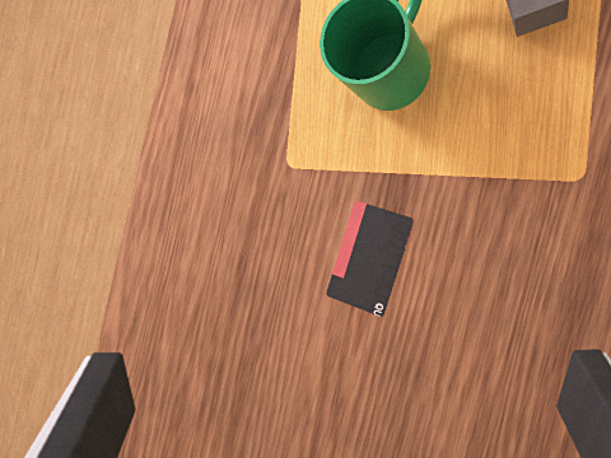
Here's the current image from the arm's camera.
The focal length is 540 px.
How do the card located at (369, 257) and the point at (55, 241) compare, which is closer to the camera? Should be the card located at (369, 257).
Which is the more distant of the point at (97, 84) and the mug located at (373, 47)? It's the point at (97, 84).
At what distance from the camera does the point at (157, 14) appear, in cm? Its depth is about 169.2 cm.
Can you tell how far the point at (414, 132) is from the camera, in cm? The depth is 44.3 cm.
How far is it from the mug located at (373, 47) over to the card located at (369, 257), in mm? Around 177 mm, point to point.
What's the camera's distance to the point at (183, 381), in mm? Close to 524 mm.
